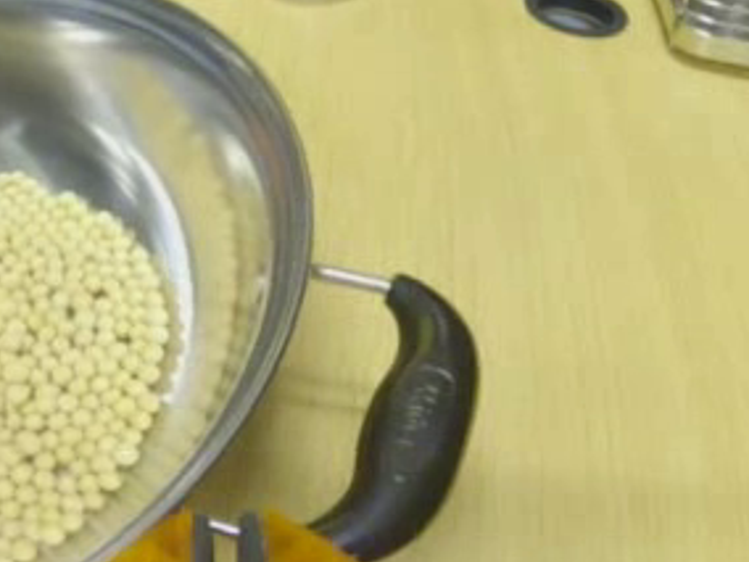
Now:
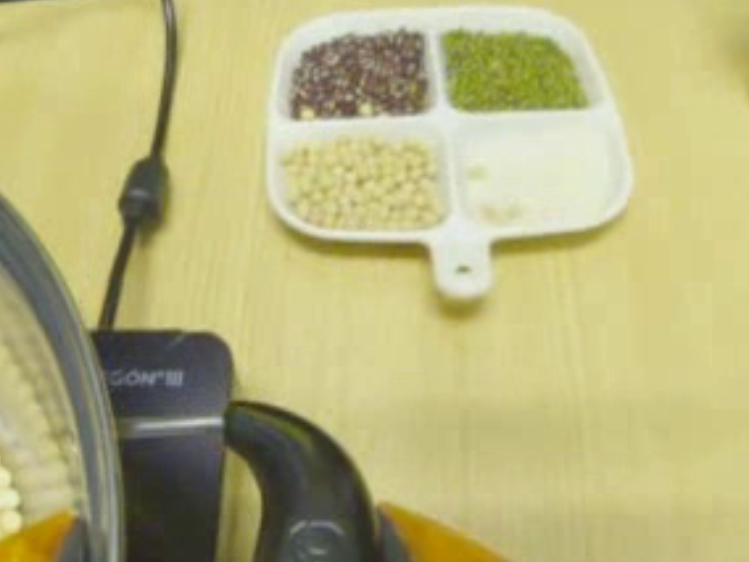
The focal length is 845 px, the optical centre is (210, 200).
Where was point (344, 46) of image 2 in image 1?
out of view
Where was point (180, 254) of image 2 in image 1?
out of view
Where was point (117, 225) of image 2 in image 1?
out of view
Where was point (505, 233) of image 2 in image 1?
out of view
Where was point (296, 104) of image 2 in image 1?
out of view
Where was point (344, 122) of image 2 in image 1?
out of view
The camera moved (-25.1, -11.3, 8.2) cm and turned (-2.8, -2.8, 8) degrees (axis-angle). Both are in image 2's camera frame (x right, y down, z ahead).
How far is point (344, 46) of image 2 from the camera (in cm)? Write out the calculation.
In image 1: out of view, so can't triangulate
Depth ≈ 42.5 cm
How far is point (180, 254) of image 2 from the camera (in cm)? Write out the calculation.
In image 1: out of view, so can't triangulate
Depth ≈ 36.1 cm
